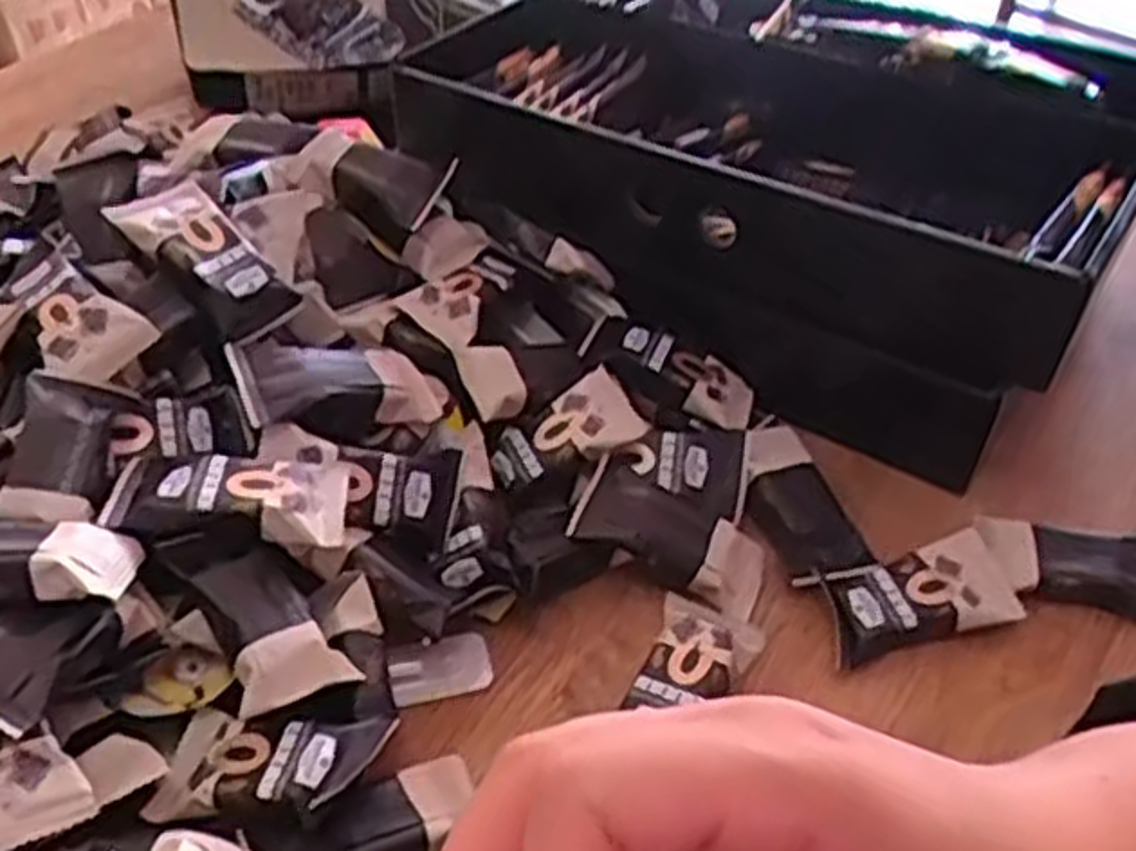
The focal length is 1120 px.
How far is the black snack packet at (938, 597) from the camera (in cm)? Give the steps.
Edges: (834, 618), (1024, 563)
Actual size ≈ 7.3 cm
Size in the image = √((1024 − 834)² + (618 − 563)²) = 198 px
Distance from the camera = focal length × actual size / size in the image = 1120 × 7.3 / 198 = 41.3 cm
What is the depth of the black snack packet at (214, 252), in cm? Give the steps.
Edges: (144, 197), (271, 329)
Actual size ≈ 7.0 cm
Size in the image = √((271 − 144)² + (329 − 197)²) = 183 px
Distance from the camera = focal length × actual size / size in the image = 1120 × 7.0 / 183 = 42.8 cm
